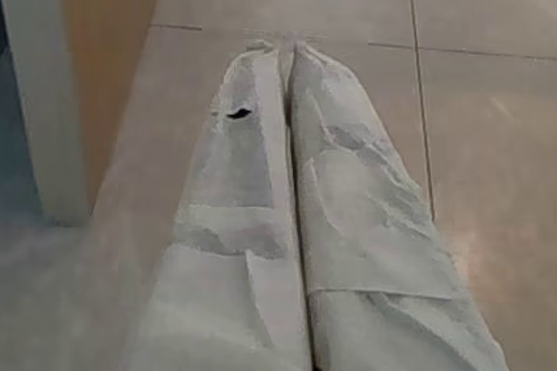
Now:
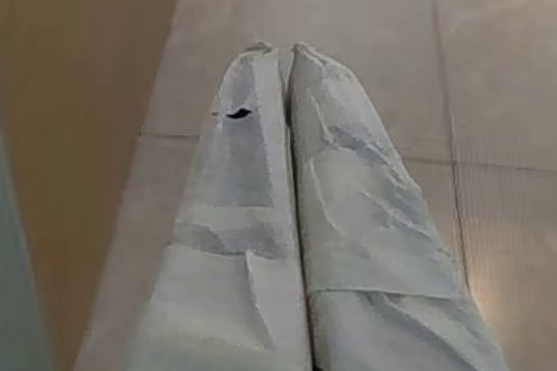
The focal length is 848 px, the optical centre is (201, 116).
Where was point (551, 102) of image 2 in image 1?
[502, 3]
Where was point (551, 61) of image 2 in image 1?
out of view
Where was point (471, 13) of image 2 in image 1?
out of view
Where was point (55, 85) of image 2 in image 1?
out of view
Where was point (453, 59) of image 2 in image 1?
out of view
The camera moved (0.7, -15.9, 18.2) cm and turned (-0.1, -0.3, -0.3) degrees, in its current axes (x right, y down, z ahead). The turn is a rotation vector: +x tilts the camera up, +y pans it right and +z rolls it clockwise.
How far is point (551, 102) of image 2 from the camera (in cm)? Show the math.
In image 1: (502, 3)
Lens distortion: small
Corrected for the turn = (502, 3) rotated by (0.1, 0.3, 0.3) degrees = (508, 3)
Parallax in y = 3 - 102 = -99 px
Pixels from centre = 3 - 116 = -113 px
Depth = (focal length * move down - pixels from centre * move ahead) / parallax = (848 * (-15.9) - (-113) * 18.2) / (-99) = (-13483.2 - (-2056.6)) / (-99) = -11426.6 / (-99) = 115.4 cm
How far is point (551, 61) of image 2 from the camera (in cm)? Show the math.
In image 1: out of view, so can't triangulate
Estimated depth: about 122.9 cm
